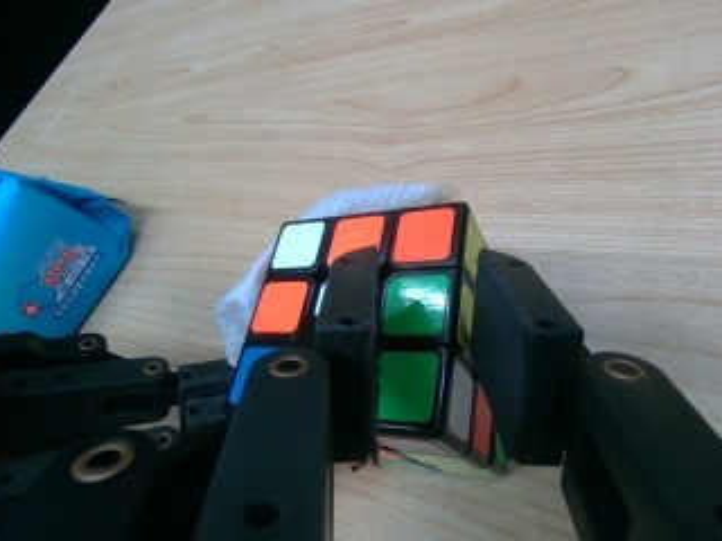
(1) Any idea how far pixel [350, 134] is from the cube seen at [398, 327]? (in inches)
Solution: 6.7 in
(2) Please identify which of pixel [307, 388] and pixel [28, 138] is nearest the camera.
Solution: Pixel [307, 388]
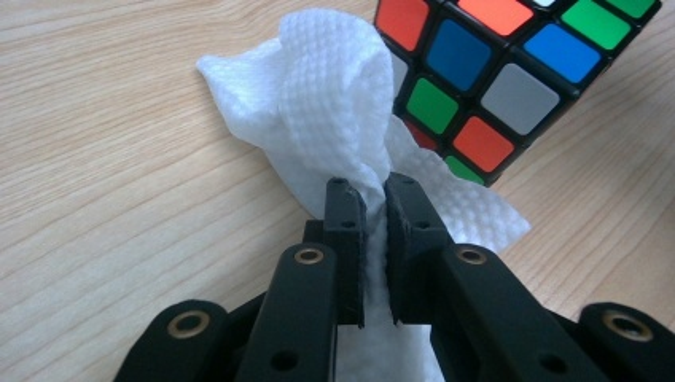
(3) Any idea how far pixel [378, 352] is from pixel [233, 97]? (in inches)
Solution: 3.2 in
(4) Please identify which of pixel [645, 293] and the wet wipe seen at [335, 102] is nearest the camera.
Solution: The wet wipe seen at [335, 102]
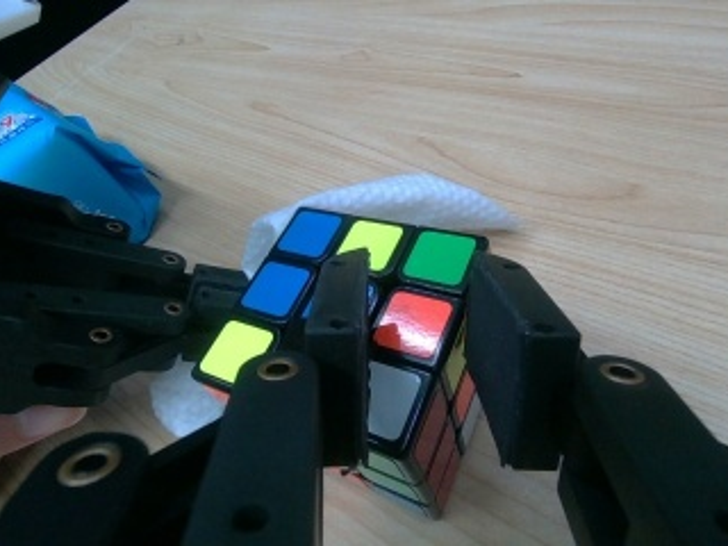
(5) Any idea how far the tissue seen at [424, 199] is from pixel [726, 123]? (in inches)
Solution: 5.0 in
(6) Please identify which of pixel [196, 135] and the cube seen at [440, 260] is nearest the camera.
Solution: The cube seen at [440, 260]
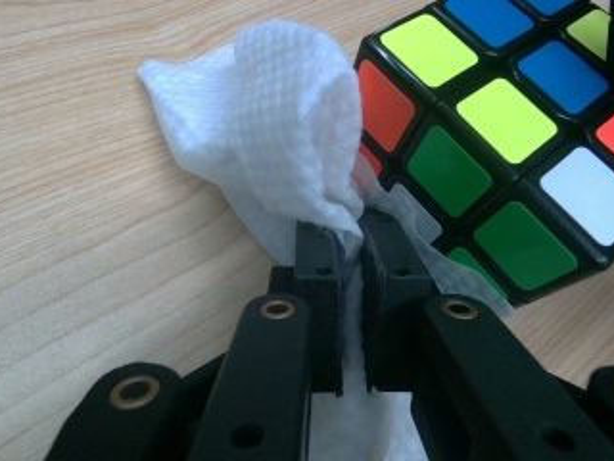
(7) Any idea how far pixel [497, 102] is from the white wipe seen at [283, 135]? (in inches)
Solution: 1.5 in
